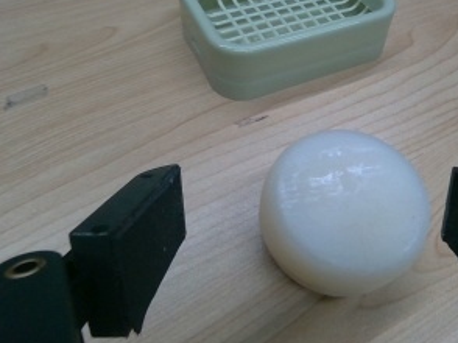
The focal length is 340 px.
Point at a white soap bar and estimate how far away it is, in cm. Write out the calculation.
Pixel: (345, 209)
Endpoints: (259, 214), (429, 214)
Size in pixels = 429 − 259 = 170 px
Physical size ≈ 6.4 cm
Depth = focal length × physical size ÷ size in pixels = 340 × 6.4 ÷ 170 = 12.8 cm
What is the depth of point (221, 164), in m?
0.173
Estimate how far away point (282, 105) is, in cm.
19.7
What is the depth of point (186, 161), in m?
0.172
